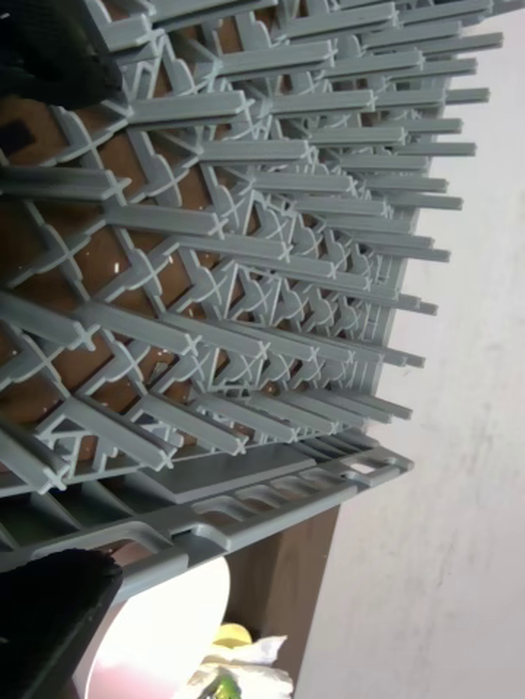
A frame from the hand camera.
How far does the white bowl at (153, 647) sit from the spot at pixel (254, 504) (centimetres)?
approx. 14.2 centimetres
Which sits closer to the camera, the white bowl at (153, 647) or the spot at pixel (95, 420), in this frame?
the spot at pixel (95, 420)
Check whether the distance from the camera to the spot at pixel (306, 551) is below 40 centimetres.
nope
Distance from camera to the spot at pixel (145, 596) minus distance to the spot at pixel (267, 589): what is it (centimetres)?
approx. -14.1 centimetres
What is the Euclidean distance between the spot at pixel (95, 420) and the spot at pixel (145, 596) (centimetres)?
approx. 19.1 centimetres
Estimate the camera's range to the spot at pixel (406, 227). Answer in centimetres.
approx. 38.5 centimetres
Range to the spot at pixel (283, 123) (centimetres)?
approx. 33.1 centimetres
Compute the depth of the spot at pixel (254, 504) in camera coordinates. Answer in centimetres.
approx. 30.9 centimetres
